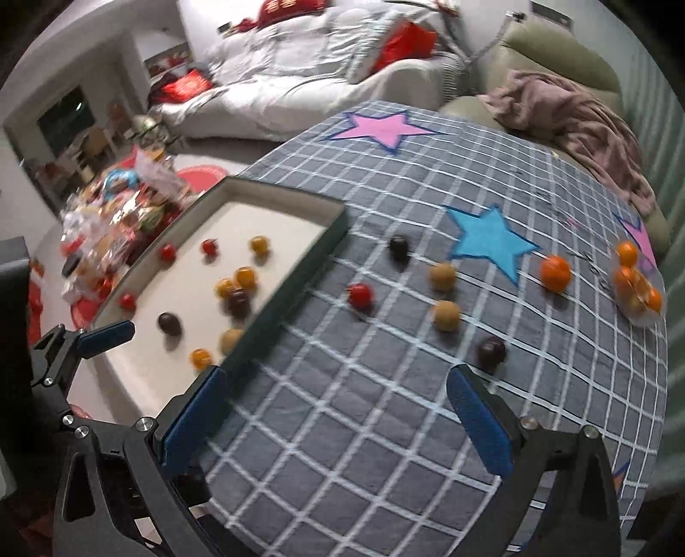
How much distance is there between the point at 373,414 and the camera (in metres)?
0.19

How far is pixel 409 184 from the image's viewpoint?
12.97 inches

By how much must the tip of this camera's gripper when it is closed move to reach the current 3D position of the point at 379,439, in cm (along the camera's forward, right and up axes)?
(4.6, 3.1, -7.4)

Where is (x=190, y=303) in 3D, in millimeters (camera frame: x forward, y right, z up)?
(263, -162, -11)

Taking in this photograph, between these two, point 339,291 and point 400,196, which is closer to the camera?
point 339,291

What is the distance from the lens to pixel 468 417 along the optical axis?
0.266ft

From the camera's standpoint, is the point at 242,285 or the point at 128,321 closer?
the point at 128,321

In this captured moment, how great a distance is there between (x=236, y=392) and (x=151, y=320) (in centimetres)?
15.1

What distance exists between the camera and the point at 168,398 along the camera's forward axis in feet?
0.67

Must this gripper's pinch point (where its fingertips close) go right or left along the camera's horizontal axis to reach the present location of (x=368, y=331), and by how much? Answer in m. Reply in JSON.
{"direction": "right", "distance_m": 0.027}

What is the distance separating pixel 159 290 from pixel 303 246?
19.3 cm

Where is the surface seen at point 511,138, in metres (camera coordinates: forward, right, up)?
(0.405, 0.382, 0.336)

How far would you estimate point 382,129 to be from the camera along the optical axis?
1.456ft

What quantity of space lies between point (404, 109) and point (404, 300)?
52.7 centimetres

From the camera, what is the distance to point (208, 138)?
200.8 centimetres

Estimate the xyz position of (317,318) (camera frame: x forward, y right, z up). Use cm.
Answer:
(23.8, -1.7, -2.3)

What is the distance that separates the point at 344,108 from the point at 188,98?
1.85 meters

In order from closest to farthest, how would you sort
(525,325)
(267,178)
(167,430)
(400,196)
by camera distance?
(167,430), (525,325), (400,196), (267,178)

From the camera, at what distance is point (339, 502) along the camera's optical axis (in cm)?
15.1

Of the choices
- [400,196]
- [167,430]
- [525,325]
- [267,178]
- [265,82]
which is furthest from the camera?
[265,82]

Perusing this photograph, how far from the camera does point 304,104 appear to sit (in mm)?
1005

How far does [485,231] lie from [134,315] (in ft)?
1.47

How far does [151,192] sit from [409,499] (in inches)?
40.86

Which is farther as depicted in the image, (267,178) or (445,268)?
(267,178)

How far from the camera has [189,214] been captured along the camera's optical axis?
31.1 centimetres

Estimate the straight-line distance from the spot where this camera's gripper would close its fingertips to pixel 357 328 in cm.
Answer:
10.1

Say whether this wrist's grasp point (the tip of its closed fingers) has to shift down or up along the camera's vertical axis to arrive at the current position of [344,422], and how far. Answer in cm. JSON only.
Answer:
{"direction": "down", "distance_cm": 6.3}
